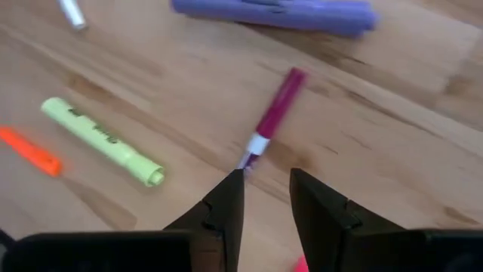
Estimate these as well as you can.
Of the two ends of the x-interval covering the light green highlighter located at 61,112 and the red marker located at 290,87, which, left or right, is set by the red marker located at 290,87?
right
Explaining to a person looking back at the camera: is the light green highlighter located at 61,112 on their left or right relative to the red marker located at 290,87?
right
